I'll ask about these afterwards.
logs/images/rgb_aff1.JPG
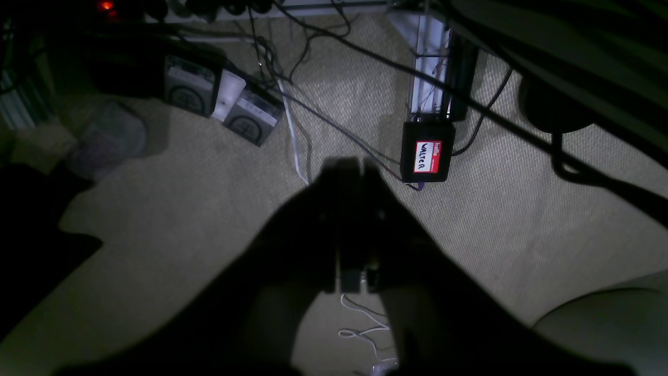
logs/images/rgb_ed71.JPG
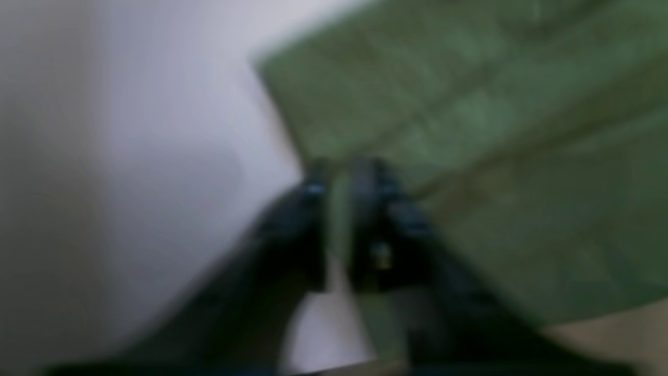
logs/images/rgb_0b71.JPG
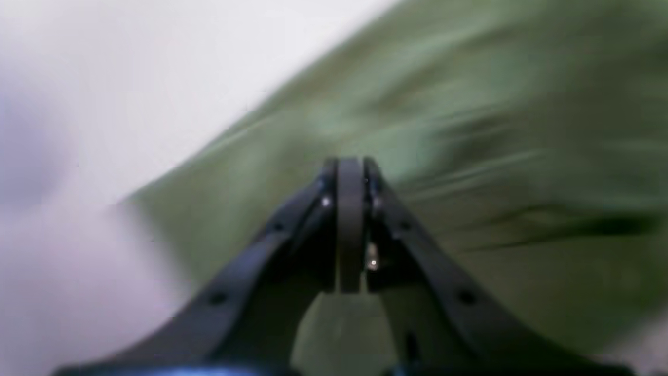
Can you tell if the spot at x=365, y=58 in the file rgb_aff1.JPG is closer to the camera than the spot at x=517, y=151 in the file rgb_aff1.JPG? Yep.
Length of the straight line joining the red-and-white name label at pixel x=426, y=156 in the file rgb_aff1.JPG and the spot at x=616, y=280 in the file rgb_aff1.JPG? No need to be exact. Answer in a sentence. The spot at x=616, y=280 in the file rgb_aff1.JPG lies at a distance from the red-and-white name label at pixel x=426, y=156 in the file rgb_aff1.JPG of about 0.74 m.
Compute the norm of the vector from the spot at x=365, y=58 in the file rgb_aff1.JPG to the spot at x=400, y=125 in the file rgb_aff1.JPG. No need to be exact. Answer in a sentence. The distance from the spot at x=365, y=58 in the file rgb_aff1.JPG to the spot at x=400, y=125 in the file rgb_aff1.JPG is 0.15 m.
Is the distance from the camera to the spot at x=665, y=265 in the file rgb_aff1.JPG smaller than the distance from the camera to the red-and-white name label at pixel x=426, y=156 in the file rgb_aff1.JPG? Nope.
